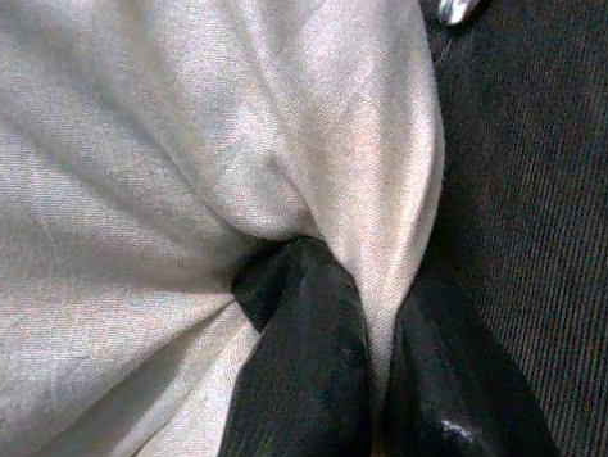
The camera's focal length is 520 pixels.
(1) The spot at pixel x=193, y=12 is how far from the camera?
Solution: The spot at pixel x=193, y=12 has a depth from the camera of 7.8 cm.
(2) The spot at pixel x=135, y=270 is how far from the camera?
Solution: The spot at pixel x=135, y=270 has a depth from the camera of 9.2 cm.
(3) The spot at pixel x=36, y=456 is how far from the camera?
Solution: The spot at pixel x=36, y=456 has a depth from the camera of 9.9 cm.
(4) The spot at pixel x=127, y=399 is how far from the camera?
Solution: The spot at pixel x=127, y=399 has a depth from the camera of 10.1 cm.
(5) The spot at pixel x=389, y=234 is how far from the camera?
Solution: The spot at pixel x=389, y=234 has a depth from the camera of 7.5 cm.
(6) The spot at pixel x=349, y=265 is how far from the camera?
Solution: The spot at pixel x=349, y=265 has a depth from the camera of 7.7 cm.
